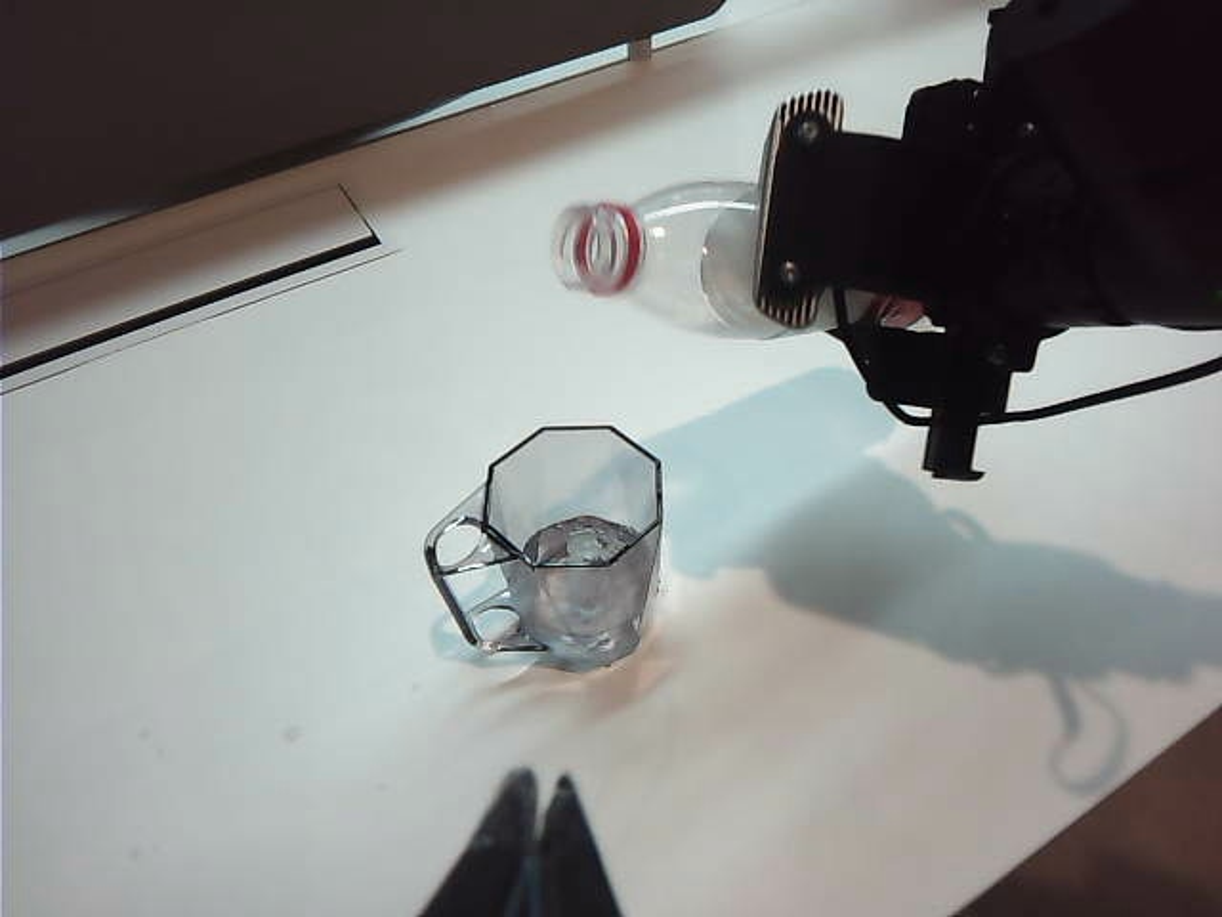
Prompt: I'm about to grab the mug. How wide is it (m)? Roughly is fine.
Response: 0.10 m.

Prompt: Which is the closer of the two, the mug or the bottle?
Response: The bottle.

